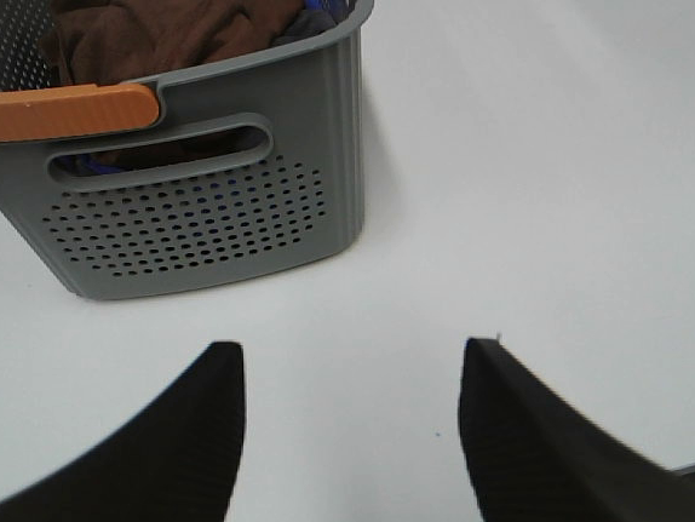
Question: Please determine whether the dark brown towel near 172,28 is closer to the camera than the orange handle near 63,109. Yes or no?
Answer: No.

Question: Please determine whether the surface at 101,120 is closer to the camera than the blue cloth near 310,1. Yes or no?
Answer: Yes.

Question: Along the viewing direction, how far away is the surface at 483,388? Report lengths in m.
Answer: 0.105 meters.

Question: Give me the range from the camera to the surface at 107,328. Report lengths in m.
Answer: 0.436 meters.

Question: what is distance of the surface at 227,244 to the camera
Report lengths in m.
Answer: 0.405 meters.

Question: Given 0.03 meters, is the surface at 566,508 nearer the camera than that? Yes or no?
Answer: No.

